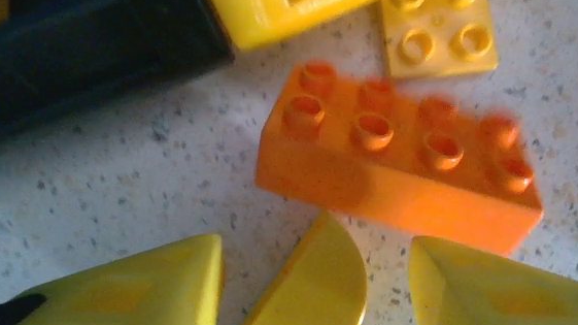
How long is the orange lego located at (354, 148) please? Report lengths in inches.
Probably 2.5 inches.
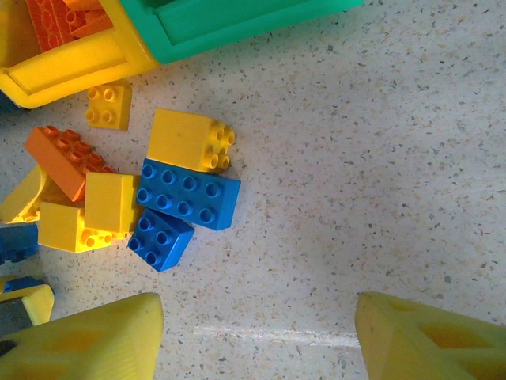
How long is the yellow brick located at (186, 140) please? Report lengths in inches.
Probably 1.9 inches.
